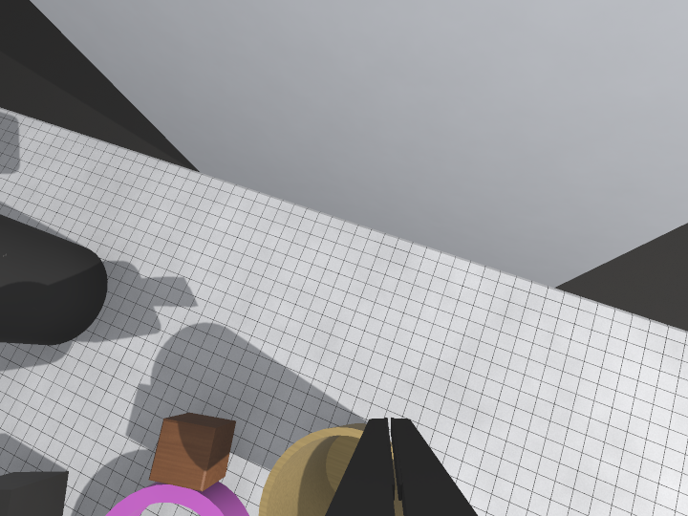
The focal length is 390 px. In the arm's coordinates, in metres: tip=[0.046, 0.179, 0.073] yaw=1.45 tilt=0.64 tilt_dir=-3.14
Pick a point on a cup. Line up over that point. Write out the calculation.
Cup: at (312, 473)
Going straight down, the gripper lands at: (390, 396)
Gap right in the picture ≈ -0.043 m
Gap up in the picture ≈ -0.037 m
Picture right, in the arm's axes = (cos(yaw), sin(yaw)) = (cos(1.45), sin(1.45)) = (0.121, 0.993)
Picture up, in the arm's axes = (-sin(yaw), cos(yaw)) = (-0.993, 0.121)
Move = gap right · picture right + gap up · picture up = -0.043 · (0.121, 0.993) + (-0.037) · (-0.993, 0.121) = (0.032, -0.047) m
New position = tip + move = (0.046, 0.179) + (0.032, -0.047) = (0.078, 0.132) m
Length of the move = √(0.032² + (-0.047)²) = 0.057 m
Already lined up (within 0.02 m)? 0.057 ≥ 0.02, so no
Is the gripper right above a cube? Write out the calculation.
Cube: at (192, 451)
Going straight down, the gripper lands at: (390, 396)
Gap right in the picture ≈ -0.109 m
Gap up in the picture ≈ -0.027 m
Picture right, in the arm's axes = (cos(yaw), sin(yaw)) = (cos(1.45), sin(1.45)) = (0.121, 0.993)
Picture up, in the arm's axes = (-sin(yaw), cos(yaw)) = (-0.993, 0.121)
Move = gap right · picture right + gap up · picture up = -0.109 · (0.121, 0.993) + (-0.027) · (-0.993, 0.121) = (0.014, -0.112) m
New position = tip + move = (0.046, 0.179) + (0.014, -0.112) = (0.060, 0.067) m
Length of the move = √(0.014² + (-0.112)²) = 0.113 m
Lined up (within 0.02 m)? 0.113 ≥ 0.02, so no
